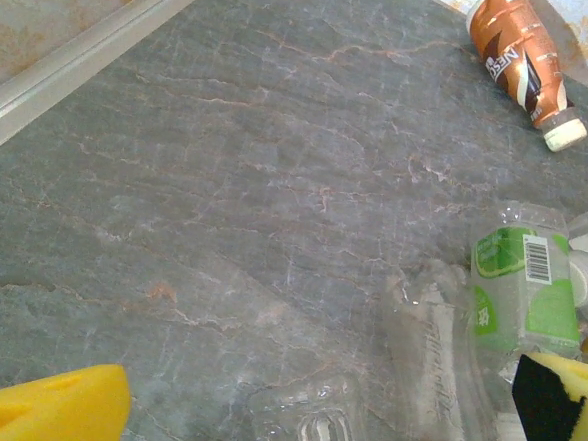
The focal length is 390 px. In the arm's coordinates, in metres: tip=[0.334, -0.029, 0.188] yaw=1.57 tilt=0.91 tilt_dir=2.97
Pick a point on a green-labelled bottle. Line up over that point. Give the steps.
Green-labelled bottle: at (520, 289)
Where the gripper would land: (271, 397)
Error right in the image ≈ 0.154 m
Error up in the image ≈ 0.062 m
Image right, in the arm's axes = (cos(yaw), sin(yaw)) = (cos(1.57), sin(1.57)) = (0.001, 1.000)
Image up, in the arm's axes = (-sin(yaw), cos(yaw)) = (-1.000, 0.001)
Move = error right × image right + error up × image up = 0.154 × (0.001, 1.000) + 0.062 × (-1.000, 0.001) = (-0.062, 0.154) m
New position = tip + move = (0.334, -0.029) + (-0.062, 0.154) = (0.272, 0.125) m
Length of the move = √((-0.062)² + 0.154²) = 0.166 m
Already lined up (within 0.02 m)? 0.166 ≥ 0.02, so no
